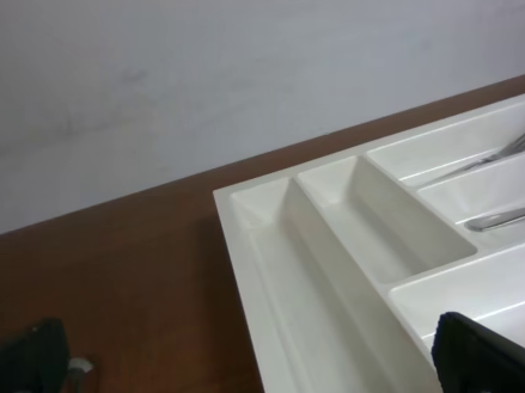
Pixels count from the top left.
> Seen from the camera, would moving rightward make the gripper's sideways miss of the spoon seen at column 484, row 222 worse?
no
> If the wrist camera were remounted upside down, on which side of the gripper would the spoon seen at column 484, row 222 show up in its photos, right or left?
left
